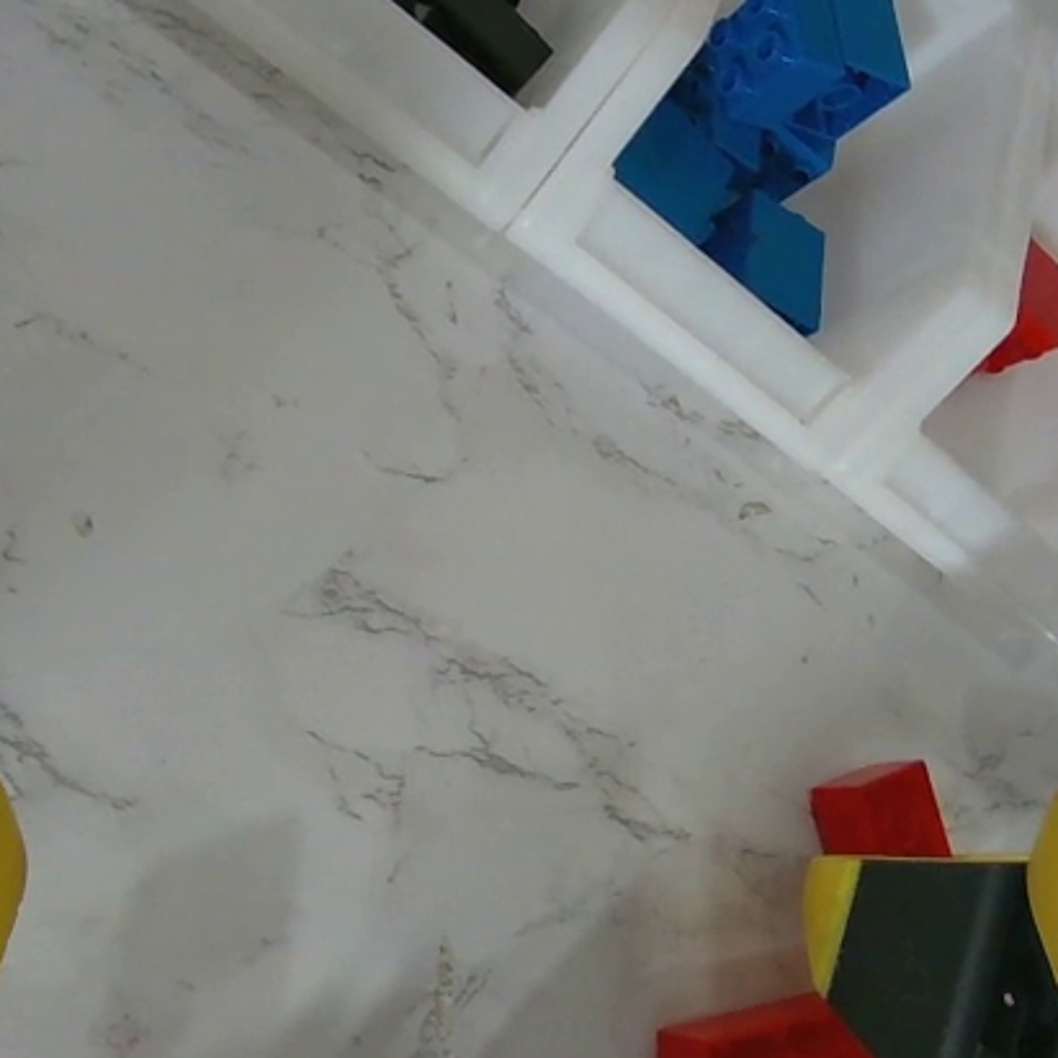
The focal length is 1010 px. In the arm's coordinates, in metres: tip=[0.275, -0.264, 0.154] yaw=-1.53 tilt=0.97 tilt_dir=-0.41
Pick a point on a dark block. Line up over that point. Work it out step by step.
Dark block: at (474, 19)
Where the gripper would land: (155, 835)
Offset right in the image ≈ 0.049 m
Offset up in the image ≈ 0.209 m
Image right, in the arm's axes = (cos(yaw), sin(yaw)) = (cos(-1.53), sin(-1.53)) = (0.041, -0.999)
Image up, in the arm's axes = (-sin(yaw), cos(yaw)) = (0.999, 0.041)
Move = offset right * image right + offset up * image up = 0.049 * (0.041, -0.999) + 0.209 * (0.999, 0.041) = (0.211, -0.040) m
Target = tip + move = (0.275, -0.264) + (0.211, -0.040) = (0.486, -0.304) m
Distance to move = sqrt(0.211^2 + (-0.040)^2) = 0.215 m
Already lined up (within 0.02 m)? 0.215 >= 0.02, so no
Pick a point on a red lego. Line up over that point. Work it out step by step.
Red lego: at (881, 809)
Where the gripper would land: (155, 835)
Offset right in the image ≈ 0.198 m
Offset up in the image ≈ 0.011 m
Image right, in the arm's axes = (cos(yaw), sin(yaw)) = (cos(-1.53), sin(-1.53)) = (0.041, -0.999)
Image up, in the arm's axes = (-sin(yaw), cos(yaw)) = (0.999, 0.041)
Move = offset right * image right + offset up * image up = 0.198 * (0.041, -0.999) + 0.011 * (0.999, 0.041) = (0.019, -0.197) m
Target = tip + move = (0.275, -0.264) + (0.019, -0.197) = (0.294, -0.461) m
Distance to move = sqrt(0.019^2 + (-0.197)^2) = 0.198 m
Already lined up (within 0.02 m)? 0.198 >= 0.02, so no
